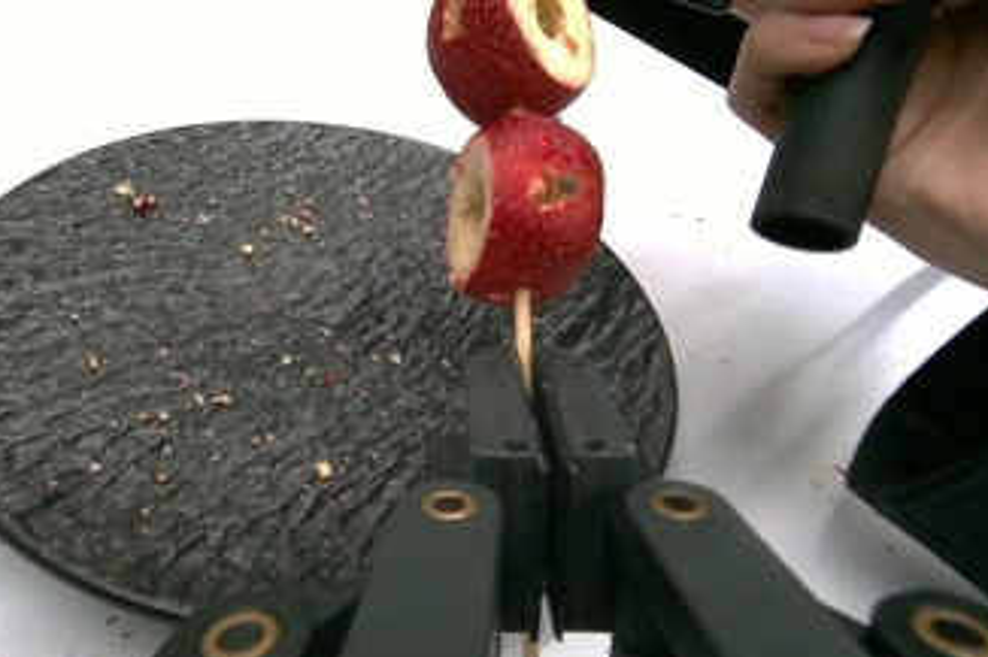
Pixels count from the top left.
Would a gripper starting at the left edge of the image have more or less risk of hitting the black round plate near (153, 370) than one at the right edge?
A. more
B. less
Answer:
A.
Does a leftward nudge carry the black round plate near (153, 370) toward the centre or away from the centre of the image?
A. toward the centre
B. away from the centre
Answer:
B.
